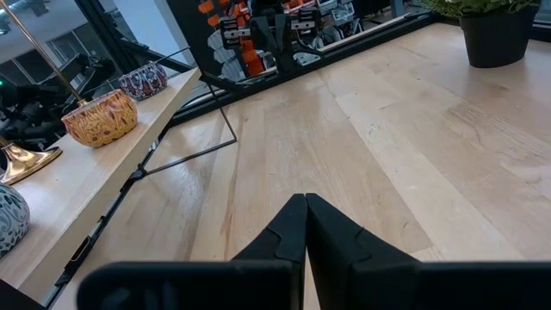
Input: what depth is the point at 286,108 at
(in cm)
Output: Approx. 56.3cm
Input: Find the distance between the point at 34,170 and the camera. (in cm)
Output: Approx. 27.6cm
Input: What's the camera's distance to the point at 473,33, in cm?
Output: Approx. 39.0cm
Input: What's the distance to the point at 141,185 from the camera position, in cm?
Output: Approx. 53.0cm
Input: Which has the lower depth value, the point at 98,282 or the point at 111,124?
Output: The point at 98,282
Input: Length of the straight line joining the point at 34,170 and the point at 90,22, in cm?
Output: Approx. 49.2cm
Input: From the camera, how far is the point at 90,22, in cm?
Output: Approx. 61.4cm
